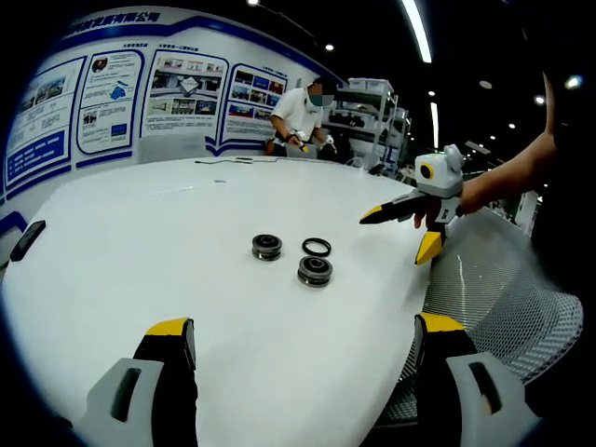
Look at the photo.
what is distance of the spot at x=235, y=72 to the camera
It's 173.6 cm away.
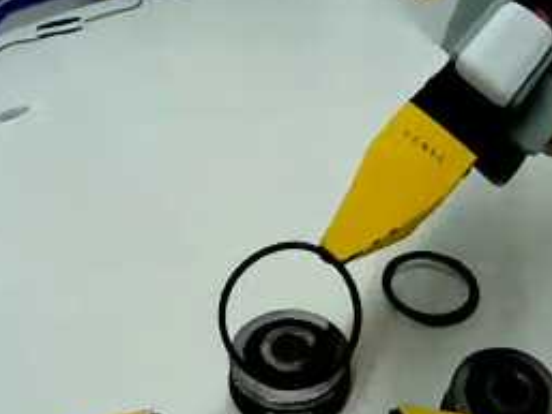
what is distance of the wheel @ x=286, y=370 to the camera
It's 14.0 cm away.
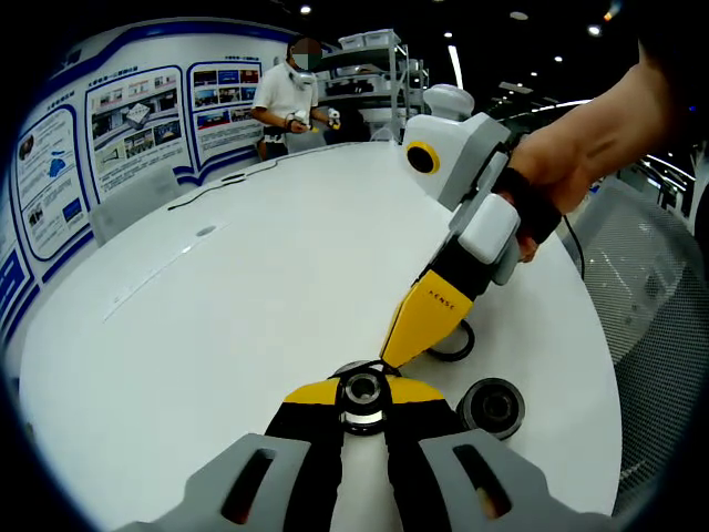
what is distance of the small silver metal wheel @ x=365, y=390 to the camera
It's 12.7 cm away.
